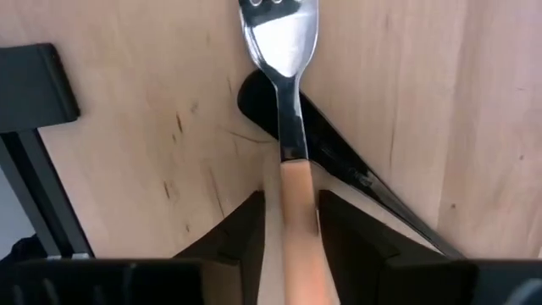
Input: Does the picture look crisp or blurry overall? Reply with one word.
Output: Blurry
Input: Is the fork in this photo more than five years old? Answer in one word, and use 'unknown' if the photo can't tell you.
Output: Unknown
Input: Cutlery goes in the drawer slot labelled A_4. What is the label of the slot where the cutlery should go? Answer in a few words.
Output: Slot A_4
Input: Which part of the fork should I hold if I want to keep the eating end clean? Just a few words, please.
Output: Hold it by the handle
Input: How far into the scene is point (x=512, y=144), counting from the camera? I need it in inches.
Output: That's 3.6 inches.
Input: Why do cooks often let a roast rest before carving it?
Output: Resting helps the meat hold on to its juices, so less runs out when it is cut.
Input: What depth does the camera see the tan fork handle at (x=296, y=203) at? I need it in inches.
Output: Roughly 3.5 inches.
